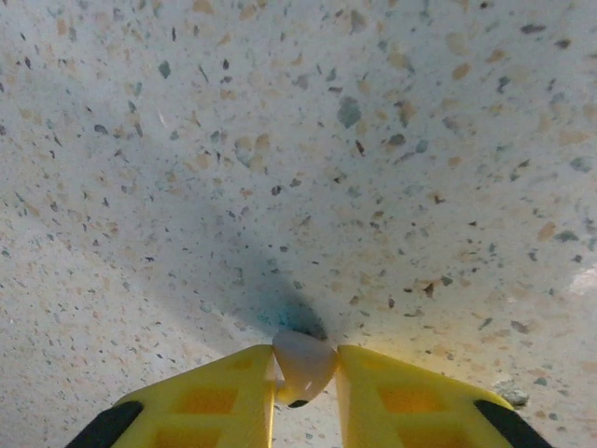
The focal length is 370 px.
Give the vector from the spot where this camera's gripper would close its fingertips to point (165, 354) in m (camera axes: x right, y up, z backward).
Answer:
(-0.046, -0.008, -0.029)

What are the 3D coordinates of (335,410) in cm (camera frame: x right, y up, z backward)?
(1.0, -5.2, -10.4)

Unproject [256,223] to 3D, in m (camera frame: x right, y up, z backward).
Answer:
(-0.010, 0.001, -0.084)

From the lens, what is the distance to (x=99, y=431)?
0.055 m

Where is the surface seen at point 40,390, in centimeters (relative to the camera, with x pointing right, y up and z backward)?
(-12.6, -7.9, -17.5)

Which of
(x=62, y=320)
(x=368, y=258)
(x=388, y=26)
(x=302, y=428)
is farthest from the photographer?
(x=62, y=320)

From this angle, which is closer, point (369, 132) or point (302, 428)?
point (369, 132)

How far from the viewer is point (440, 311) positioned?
0.077 metres

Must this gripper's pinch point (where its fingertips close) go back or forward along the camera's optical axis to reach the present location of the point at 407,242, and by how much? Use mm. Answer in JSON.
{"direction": "back", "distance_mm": 20}

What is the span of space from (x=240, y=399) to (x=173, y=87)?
0.206ft

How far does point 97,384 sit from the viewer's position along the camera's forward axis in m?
0.150

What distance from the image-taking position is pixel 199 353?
0.377 feet

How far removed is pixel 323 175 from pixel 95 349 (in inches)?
4.68

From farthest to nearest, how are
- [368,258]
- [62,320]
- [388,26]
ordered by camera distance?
[62,320] > [368,258] > [388,26]

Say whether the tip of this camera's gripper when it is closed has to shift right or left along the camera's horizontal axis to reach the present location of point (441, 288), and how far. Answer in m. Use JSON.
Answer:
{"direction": "right", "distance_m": 0.028}

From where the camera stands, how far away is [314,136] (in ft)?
0.229

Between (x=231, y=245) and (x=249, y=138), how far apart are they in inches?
1.09

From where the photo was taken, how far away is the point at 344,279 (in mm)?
82

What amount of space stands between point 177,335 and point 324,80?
3.50 inches

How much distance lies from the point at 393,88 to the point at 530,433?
58mm

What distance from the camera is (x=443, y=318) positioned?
7.8 centimetres

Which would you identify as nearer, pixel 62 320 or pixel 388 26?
pixel 388 26

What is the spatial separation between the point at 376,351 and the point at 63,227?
9.8 cm

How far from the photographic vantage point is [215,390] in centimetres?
7.0

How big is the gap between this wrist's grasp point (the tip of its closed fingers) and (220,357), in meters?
0.032

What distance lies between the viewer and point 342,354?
0.083m
